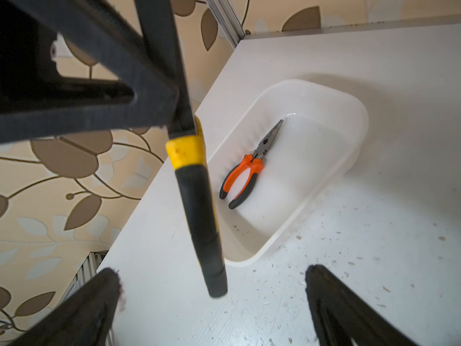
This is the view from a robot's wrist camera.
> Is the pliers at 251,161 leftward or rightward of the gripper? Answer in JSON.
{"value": "right"}
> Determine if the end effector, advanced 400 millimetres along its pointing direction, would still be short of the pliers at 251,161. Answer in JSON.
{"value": false}
